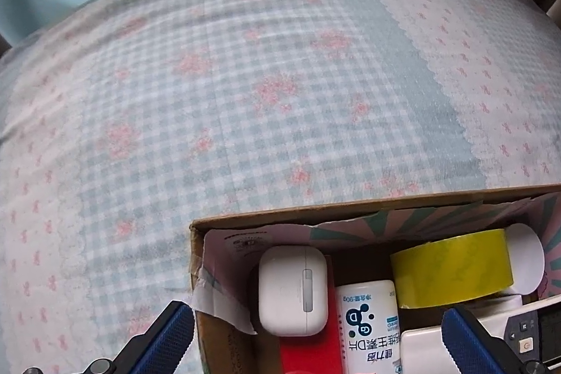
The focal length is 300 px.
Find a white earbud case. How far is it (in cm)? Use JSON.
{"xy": [293, 292], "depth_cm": 18.0}
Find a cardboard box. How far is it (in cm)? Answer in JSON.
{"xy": [367, 212], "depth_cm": 17.0}
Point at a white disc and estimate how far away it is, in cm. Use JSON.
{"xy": [527, 258], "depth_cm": 23.4}
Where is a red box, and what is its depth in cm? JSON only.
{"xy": [313, 362], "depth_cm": 19.2}
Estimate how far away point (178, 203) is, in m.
0.250
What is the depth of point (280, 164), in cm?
27.2
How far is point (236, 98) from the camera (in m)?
0.284
